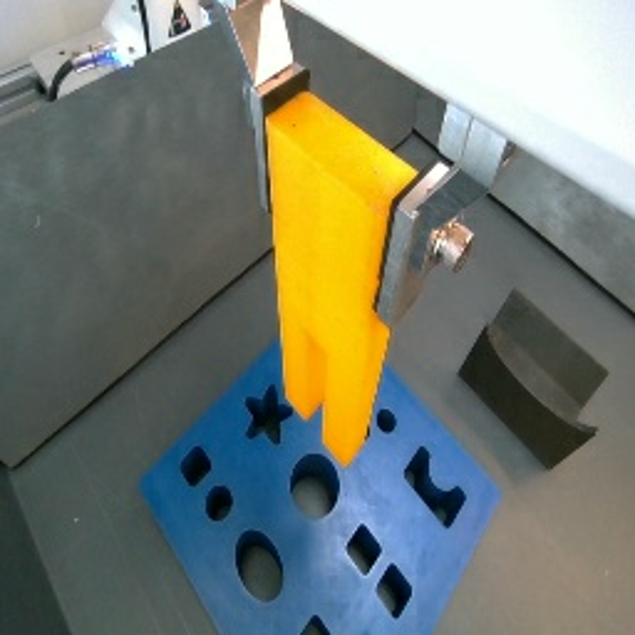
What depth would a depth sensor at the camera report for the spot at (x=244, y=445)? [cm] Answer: 34.6
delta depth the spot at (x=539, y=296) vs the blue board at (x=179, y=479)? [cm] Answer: 17.8
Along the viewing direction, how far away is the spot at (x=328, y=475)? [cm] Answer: 36.3
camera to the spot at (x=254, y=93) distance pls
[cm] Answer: 13.3
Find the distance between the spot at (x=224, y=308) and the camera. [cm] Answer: 46.7
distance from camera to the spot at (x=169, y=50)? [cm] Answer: 41.4
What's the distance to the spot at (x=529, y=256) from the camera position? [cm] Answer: 53.8
